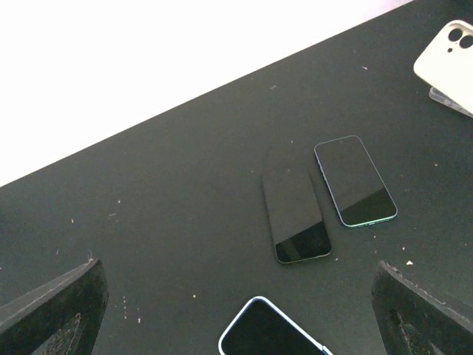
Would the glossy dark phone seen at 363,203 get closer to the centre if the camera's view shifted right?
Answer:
yes
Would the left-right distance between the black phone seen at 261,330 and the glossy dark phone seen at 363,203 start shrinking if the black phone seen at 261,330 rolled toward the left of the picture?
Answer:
no
